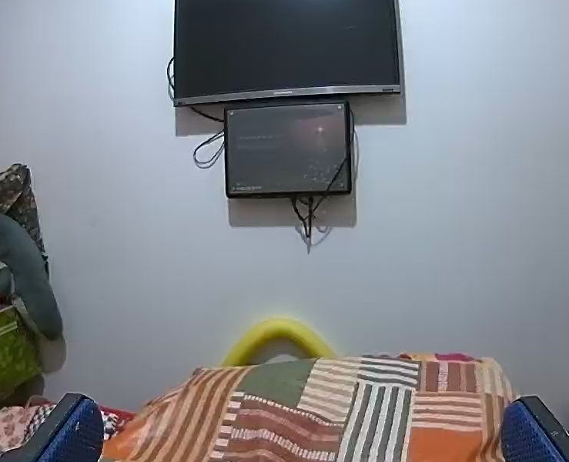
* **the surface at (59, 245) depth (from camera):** 5.5 feet
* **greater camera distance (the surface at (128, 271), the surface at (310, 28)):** The surface at (128, 271)
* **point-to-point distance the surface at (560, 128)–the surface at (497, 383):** 3.3 feet
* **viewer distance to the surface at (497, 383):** 2.6 feet
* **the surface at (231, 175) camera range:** 4.9 feet
